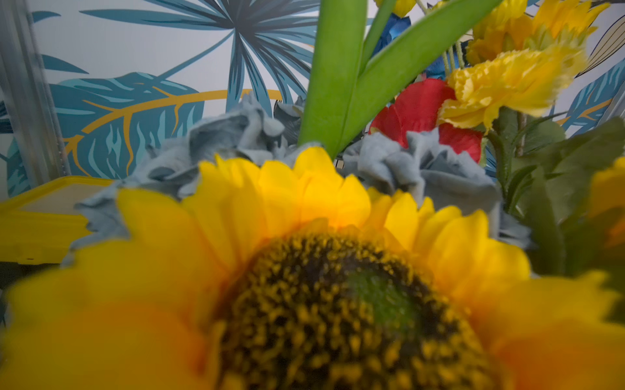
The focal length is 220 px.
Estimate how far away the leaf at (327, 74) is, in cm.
8.1
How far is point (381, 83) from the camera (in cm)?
8.6
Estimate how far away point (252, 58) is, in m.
0.39
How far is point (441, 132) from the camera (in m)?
0.14
